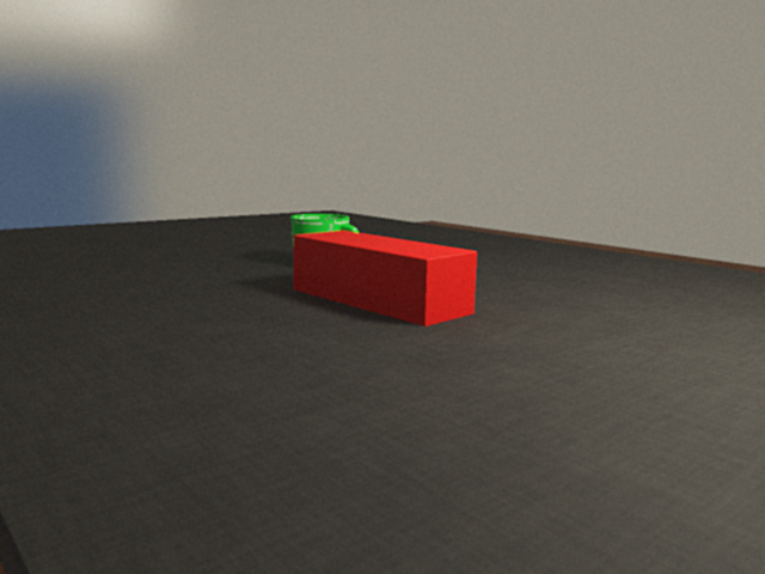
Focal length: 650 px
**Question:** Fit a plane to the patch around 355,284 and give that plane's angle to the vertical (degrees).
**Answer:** 0°

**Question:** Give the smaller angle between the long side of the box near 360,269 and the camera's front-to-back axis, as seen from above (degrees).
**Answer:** 44°

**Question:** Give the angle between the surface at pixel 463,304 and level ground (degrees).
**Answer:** 90°

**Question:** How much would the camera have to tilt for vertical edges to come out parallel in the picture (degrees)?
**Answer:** 12°

